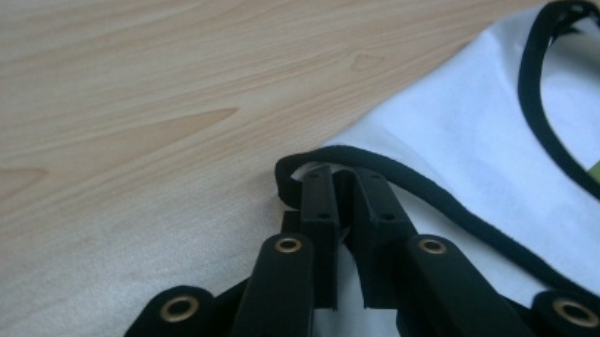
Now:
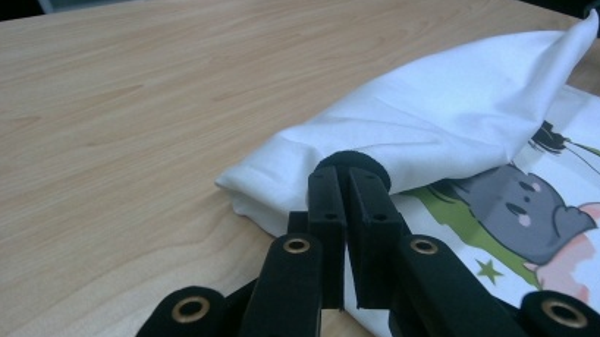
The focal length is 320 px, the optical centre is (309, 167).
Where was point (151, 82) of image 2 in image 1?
[252, 104]
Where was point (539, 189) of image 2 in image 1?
out of view
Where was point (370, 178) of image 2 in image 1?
on the gripper
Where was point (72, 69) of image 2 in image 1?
[118, 50]
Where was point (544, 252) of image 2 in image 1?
out of view
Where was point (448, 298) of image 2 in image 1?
on the gripper
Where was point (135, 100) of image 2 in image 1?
[223, 149]
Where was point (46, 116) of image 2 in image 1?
[58, 169]
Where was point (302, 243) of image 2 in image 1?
on the gripper
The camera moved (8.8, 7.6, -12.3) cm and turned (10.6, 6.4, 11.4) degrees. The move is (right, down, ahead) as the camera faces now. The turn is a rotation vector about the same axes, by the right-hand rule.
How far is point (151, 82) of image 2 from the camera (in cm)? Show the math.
Same point in image 1: (252, 104)
Lens distortion: small
Corrected for the turn = (252, 104) rotated by (-10.6, -6.4, -11.4) degrees = (210, 179)
Disparity in y = 179 - 82 = 97 px
Pixels from centre = 179 - 167 = 12 px
Depth = (focal length * move down - pixels from centre * move ahead) / disparity = (320 * 7.6 - 12 * (-12.3)) / 97 = (2432 - (-147.6)) / 97 = 2579.6 / 97 = 26.6 cm
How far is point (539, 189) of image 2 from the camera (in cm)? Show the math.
Same point in image 1: out of view, so can't triangulate
Depth by eye ~ 20.3 cm
